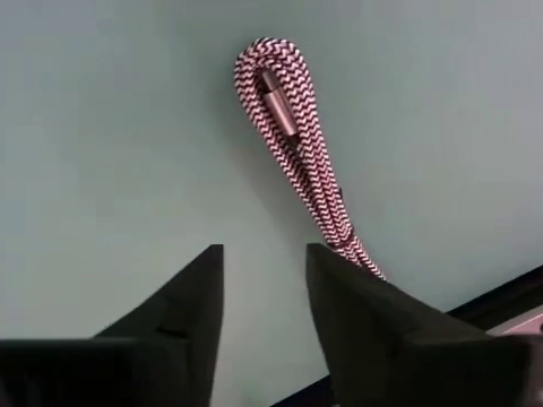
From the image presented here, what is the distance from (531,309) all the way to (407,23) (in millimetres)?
145

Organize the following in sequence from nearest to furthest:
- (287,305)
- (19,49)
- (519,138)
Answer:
(19,49), (519,138), (287,305)

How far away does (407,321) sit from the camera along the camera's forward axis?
0.066 meters

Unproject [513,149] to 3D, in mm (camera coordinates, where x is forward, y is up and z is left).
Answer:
(150, 21, -93)

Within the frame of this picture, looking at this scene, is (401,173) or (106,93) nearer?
(106,93)

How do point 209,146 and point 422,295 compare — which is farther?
point 422,295

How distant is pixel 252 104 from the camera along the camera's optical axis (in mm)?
123

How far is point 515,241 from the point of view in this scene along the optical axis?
6.73 inches

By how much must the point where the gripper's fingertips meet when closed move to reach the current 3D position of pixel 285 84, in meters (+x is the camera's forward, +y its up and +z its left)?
(0.008, 0.056, -0.004)

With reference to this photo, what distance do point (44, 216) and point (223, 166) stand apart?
0.261 feet

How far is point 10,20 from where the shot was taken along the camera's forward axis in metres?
0.114

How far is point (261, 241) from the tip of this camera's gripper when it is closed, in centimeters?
5.0

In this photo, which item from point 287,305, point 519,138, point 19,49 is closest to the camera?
point 19,49

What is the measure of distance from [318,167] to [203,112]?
0.047 meters

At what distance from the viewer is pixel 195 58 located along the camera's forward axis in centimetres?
12.5

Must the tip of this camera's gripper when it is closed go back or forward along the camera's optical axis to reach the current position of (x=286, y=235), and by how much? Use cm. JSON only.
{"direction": "forward", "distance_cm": 5.0}

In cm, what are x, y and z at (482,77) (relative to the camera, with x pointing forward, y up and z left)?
(13.7, 4.5, -7.5)

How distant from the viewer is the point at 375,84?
5.29 inches

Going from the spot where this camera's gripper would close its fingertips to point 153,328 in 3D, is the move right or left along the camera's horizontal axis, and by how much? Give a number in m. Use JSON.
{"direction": "left", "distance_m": 0.020}

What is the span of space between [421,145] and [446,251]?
0.175 feet

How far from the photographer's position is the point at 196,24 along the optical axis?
120 millimetres

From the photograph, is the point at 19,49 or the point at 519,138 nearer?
the point at 19,49

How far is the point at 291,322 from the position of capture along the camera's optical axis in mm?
181

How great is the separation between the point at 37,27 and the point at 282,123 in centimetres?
8.9

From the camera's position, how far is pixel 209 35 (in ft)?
0.401

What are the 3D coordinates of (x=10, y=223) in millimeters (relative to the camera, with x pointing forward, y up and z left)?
(147, -9, 111)

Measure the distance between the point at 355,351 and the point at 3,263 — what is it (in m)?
0.159
